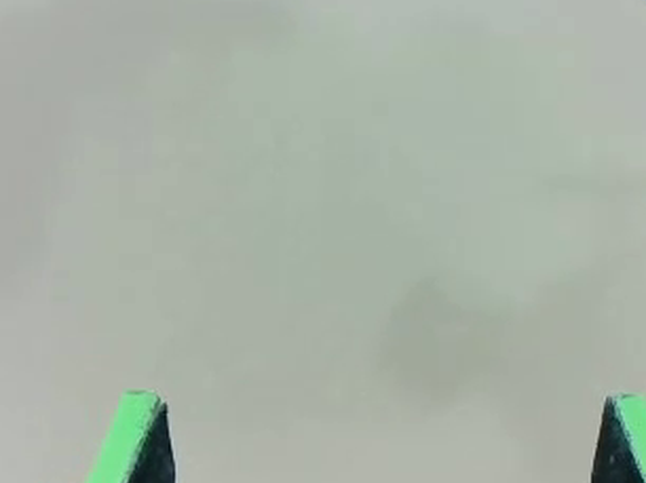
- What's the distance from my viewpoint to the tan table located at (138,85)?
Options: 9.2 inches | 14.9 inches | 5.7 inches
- 14.9 inches
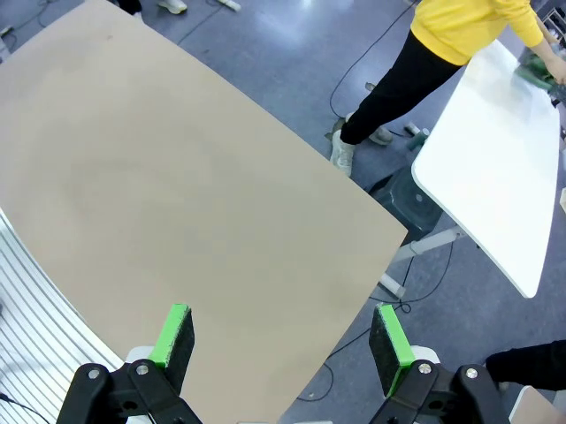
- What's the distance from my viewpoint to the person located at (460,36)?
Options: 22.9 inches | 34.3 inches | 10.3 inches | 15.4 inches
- 34.3 inches
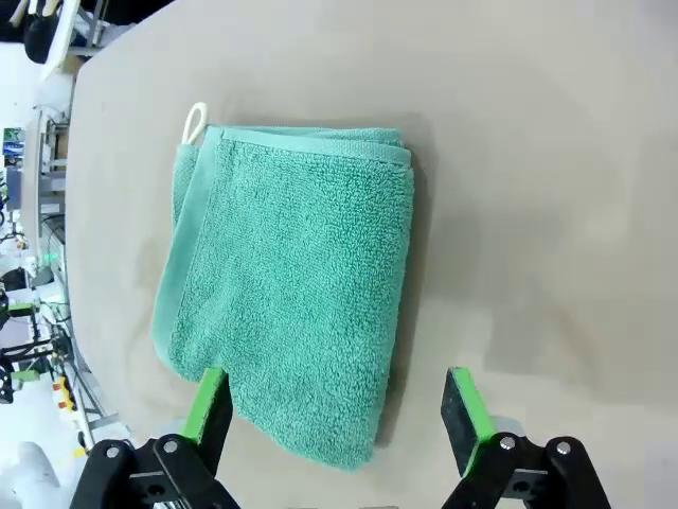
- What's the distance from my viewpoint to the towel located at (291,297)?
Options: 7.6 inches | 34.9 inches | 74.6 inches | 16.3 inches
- 7.6 inches
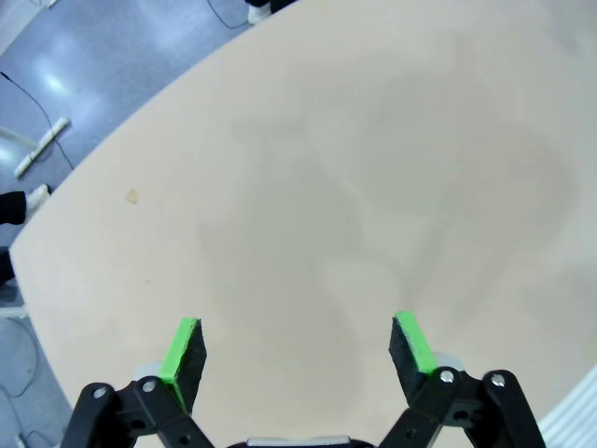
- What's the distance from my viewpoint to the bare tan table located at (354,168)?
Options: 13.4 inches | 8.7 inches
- 13.4 inches
